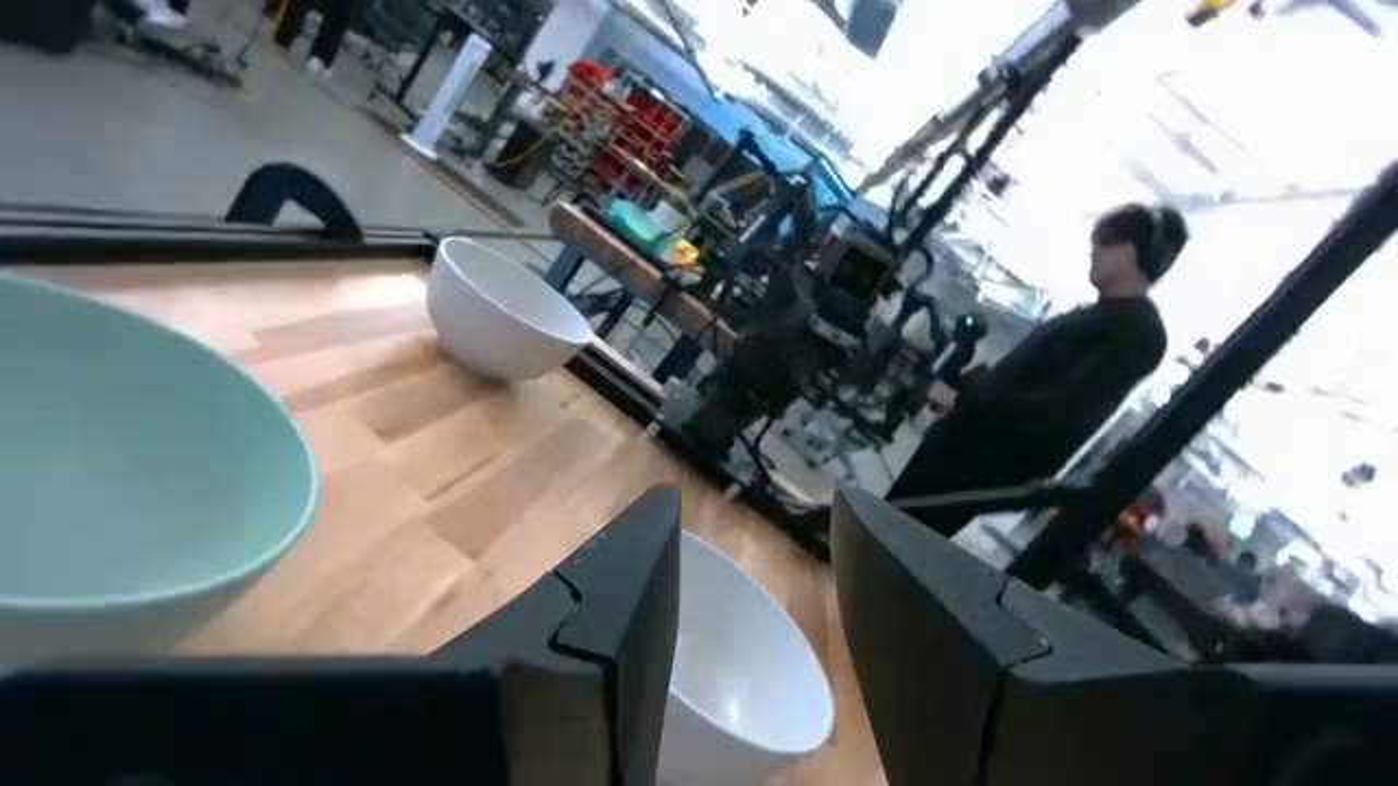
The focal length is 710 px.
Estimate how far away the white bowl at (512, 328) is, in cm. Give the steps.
True span ≈ 12.8 cm
Edges: (431, 274), (564, 362)
Span in the image = √((564 − 431)² + (362 − 274)²) = 159 px
Depth = focal length × true span / span in the image = 710 × 12.8 / 159 = 57.2 cm
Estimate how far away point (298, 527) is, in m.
0.227
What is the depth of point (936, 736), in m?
0.073
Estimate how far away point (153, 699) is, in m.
0.034
